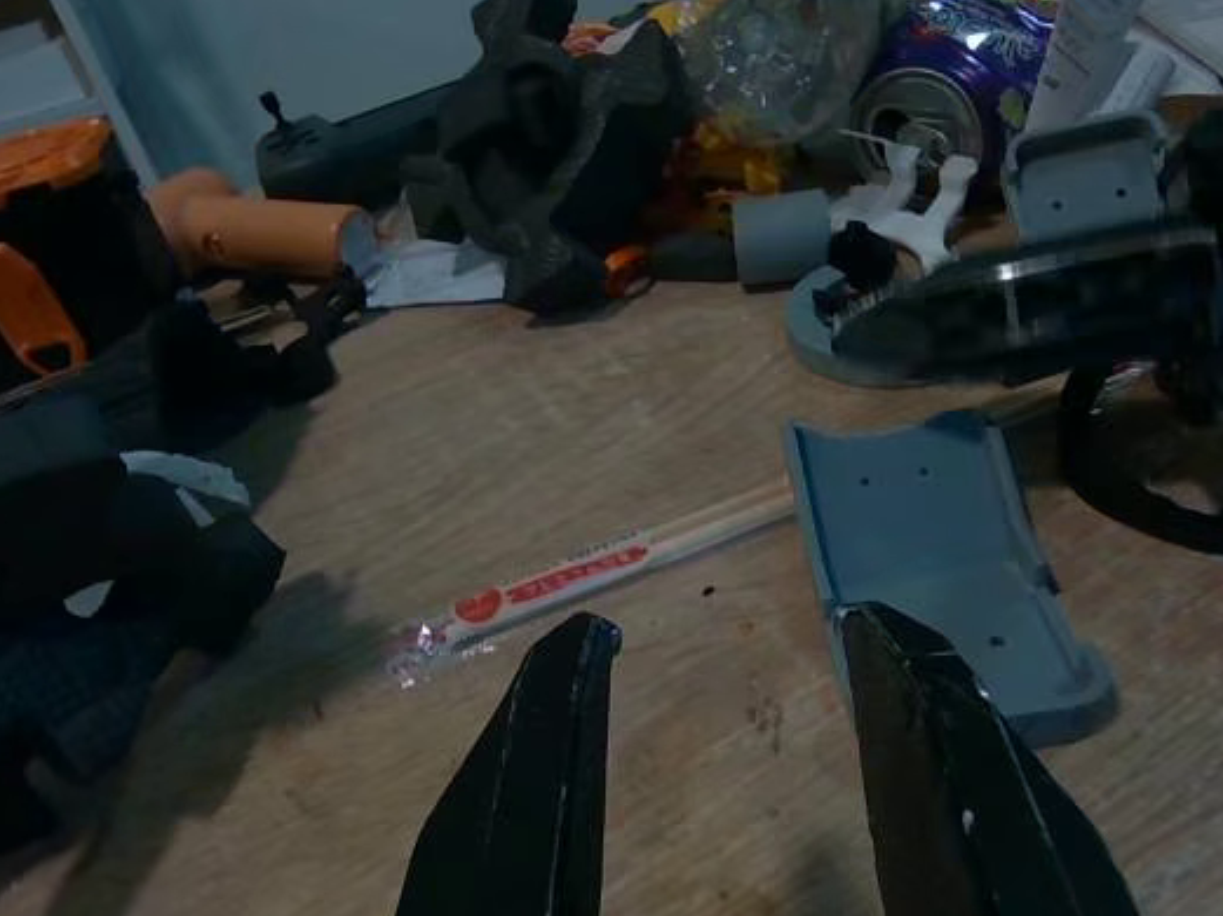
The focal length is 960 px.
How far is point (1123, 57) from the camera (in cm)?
30.4
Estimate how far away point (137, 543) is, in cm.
18.5
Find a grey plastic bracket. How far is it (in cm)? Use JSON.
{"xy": [914, 510], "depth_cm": 22.2}
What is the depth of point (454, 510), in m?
0.26
